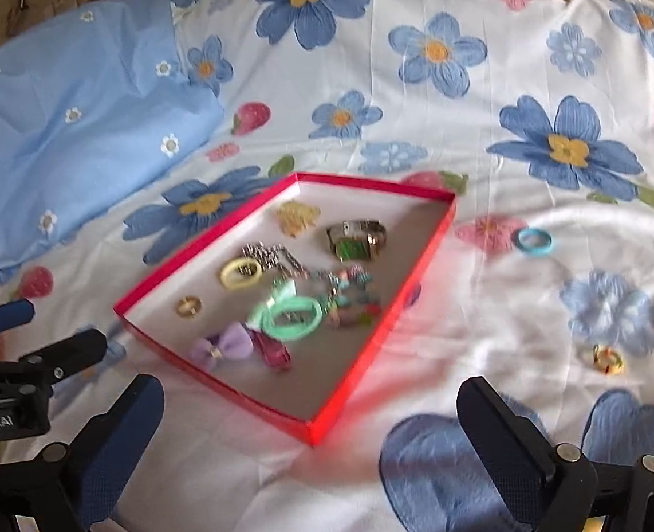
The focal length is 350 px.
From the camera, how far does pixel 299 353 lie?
0.755 feet

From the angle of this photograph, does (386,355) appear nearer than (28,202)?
Yes

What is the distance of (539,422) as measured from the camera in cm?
15.2

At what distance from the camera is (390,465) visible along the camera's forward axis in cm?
15.0

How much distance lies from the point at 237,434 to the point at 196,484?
3.9 cm

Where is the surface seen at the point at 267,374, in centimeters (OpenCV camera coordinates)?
(-3.8, 7.0, 21.8)

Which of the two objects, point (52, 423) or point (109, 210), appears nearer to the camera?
point (52, 423)

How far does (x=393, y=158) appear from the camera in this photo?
0.531 m

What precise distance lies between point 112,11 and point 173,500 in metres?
1.094

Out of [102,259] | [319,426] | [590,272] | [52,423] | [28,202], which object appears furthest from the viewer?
[28,202]

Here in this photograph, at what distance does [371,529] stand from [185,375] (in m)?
0.160

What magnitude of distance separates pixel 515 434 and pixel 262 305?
0.195 metres

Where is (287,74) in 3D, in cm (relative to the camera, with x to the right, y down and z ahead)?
(-7.8, -39.8, 65.5)

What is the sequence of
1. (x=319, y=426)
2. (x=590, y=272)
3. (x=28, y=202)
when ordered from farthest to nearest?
(x=28, y=202) > (x=590, y=272) > (x=319, y=426)

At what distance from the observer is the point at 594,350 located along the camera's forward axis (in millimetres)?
186

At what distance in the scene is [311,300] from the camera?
25.1 centimetres

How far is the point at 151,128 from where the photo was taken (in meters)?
0.644

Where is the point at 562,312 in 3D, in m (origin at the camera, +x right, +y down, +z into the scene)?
(0.184, 0.035, 0.228)

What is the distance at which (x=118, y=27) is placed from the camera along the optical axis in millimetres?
664

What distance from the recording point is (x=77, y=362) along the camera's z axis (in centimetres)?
12.2

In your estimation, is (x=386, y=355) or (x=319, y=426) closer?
(x=319, y=426)

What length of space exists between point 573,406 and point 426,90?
0.565 meters

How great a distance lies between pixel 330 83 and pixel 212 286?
1.659 feet
